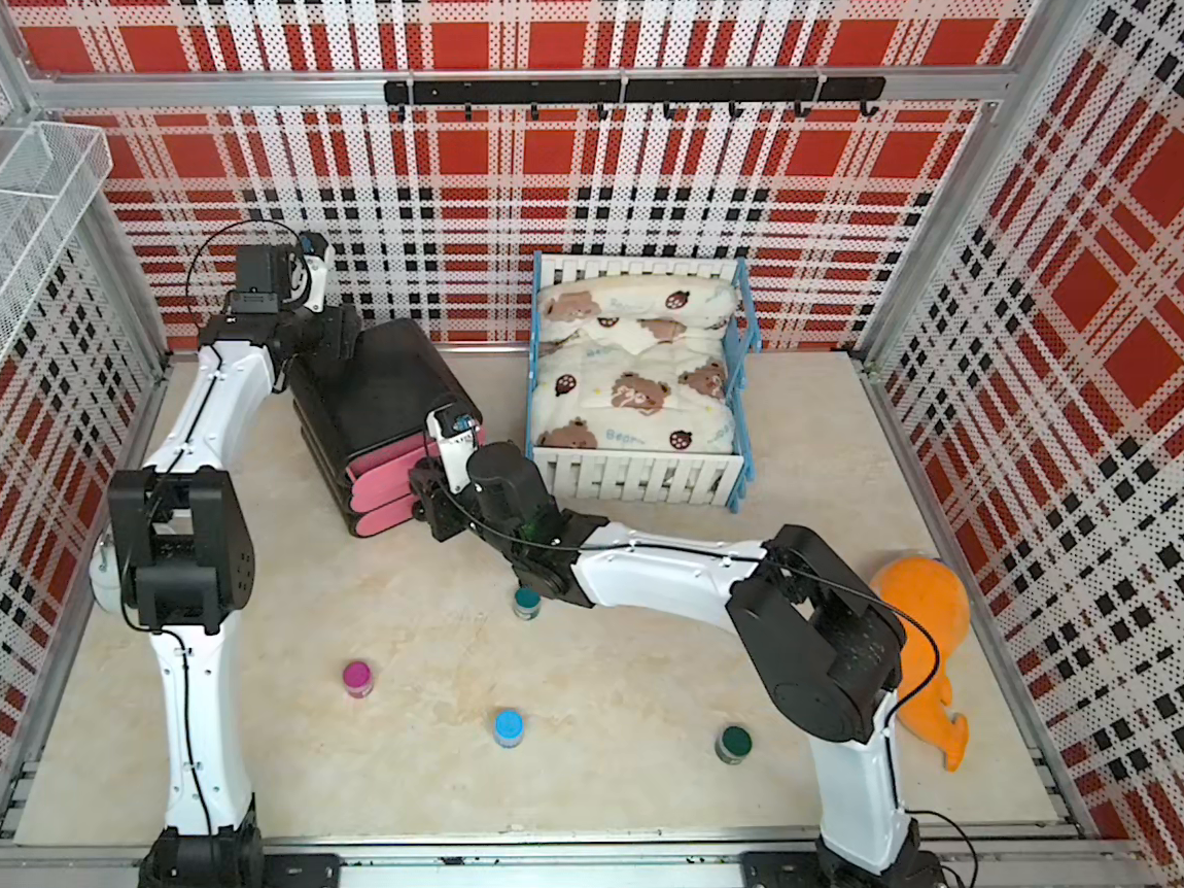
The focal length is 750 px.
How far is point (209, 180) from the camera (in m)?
1.05
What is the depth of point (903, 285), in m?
1.14
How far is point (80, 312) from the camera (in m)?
1.06
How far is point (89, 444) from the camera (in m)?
1.09
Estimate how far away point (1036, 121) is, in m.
0.91
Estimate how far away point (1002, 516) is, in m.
0.98
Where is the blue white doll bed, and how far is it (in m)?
(642, 369), 1.085 m
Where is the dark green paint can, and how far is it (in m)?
(734, 745), 0.818 m
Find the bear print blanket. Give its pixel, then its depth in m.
(626, 361), 1.103 m
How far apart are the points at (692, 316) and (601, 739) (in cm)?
57.1
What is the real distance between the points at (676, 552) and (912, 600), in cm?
42.8
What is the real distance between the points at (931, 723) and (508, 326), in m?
0.80
